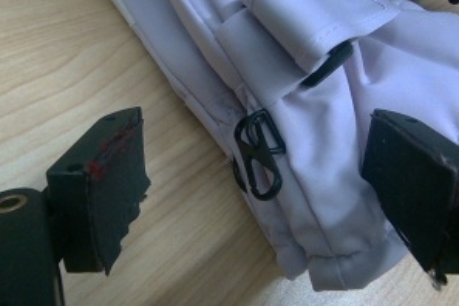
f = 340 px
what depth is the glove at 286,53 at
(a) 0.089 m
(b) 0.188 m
a
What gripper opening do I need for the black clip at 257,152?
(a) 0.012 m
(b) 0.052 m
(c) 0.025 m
a
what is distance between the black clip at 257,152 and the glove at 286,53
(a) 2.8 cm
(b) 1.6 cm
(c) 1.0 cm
a
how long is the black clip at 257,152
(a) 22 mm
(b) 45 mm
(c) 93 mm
a
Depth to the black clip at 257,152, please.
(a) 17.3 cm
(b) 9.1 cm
b
